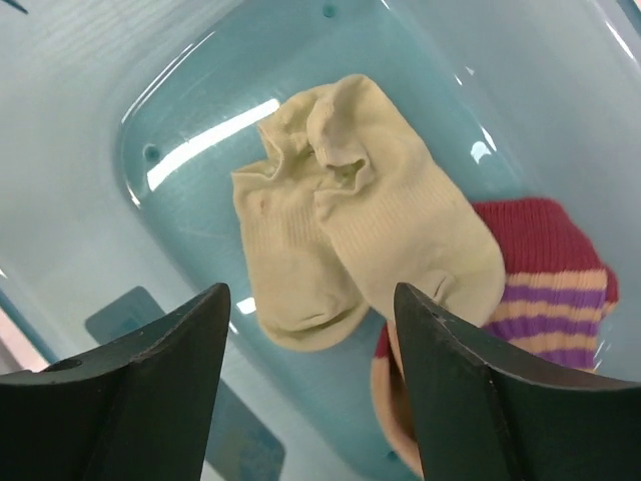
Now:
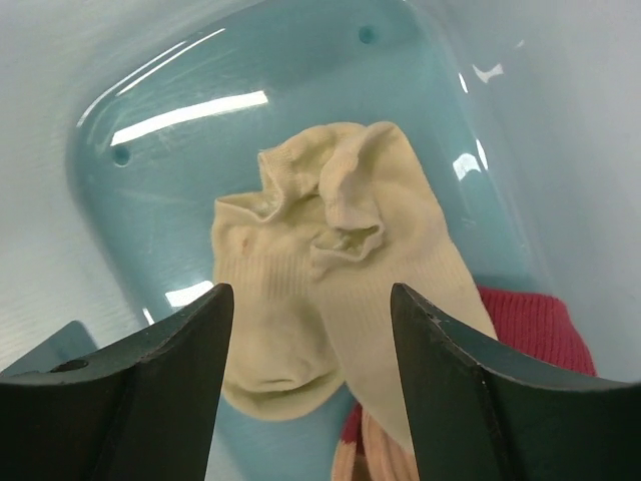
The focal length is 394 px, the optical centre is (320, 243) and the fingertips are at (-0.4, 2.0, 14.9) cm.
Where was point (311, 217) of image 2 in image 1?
[313, 171]
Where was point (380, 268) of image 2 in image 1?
[376, 198]
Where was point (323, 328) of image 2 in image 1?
[340, 263]
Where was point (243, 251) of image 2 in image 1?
[262, 211]
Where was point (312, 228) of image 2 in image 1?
[315, 179]
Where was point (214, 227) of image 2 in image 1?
[235, 196]
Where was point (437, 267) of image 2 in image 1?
[426, 188]
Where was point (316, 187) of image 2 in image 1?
[308, 140]
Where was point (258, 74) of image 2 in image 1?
[247, 64]
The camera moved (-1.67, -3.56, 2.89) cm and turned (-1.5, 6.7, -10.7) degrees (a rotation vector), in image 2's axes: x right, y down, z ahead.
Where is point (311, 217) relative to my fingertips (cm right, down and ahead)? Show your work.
In image 1: (313, 171)
Lens distortion: small
Without the rotation = (313, 171) rotated by (1.5, -6.7, 10.7) degrees = (281, 155)
Shift in y = 155 - 217 = -62 px
Pixels from centre = 155 - 243 = -88 px
Depth = (focal length · move down - pixels from centre · move ahead) / shift = (394 · (-3.56) - (-88) · 2.89) / (-62) = (-1402.64 - (-254.32)) / (-62) = -1148.32 / (-62) = 18.5 cm
Right of the camera = (x - centre x) · depth / focal length = (311 - 320) · 18.5 / 394 = -0.4 cm
Down from the camera = (y - centre y) · depth / focal length = (217 - 243) · 18.5 / 394 = -1.2 cm
Offset = (right, down, depth) - fingertips = (-0.4, -1.2, 18.5) - (-0.4, 2.0, 14.9) = (0.0, -3.2, 3.6) cm
Would the fingertips close on that exact spot? no
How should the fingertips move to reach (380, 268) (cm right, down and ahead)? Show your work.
In image 1: (376, 198)
Lens distortion: small
Without the rotation = (376, 198) rotated by (1.5, -6.7, 10.7) degrees = (338, 195)
Shift in y = 195 - 268 = -73 px
Pixels from centre = 195 - 243 = -48 px
Depth = (focal length · move down - pixels from centre · move ahead) / shift = (394 · (-3.56) - (-48) · 2.89) / (-73) = (-1402.64 - (-138.72)) / (-73) = -1263.92 / (-73) = 17.3 cm
Right of the camera = (x - centre x) · depth / focal length = (380 - 320) · 17.3 / 394 = 2.6 cm
Down from the camera = (y - centre y) · depth / focal length = (268 - 243) · 17.3 / 394 = 1.1 cm
Offset = (right, down, depth) - fingertips = (2.6, 1.1, 17.3) - (-0.4, 2.0, 14.9) = (3.0, -0.9, 2.4) cm
Would the fingertips close on that exact spot? no
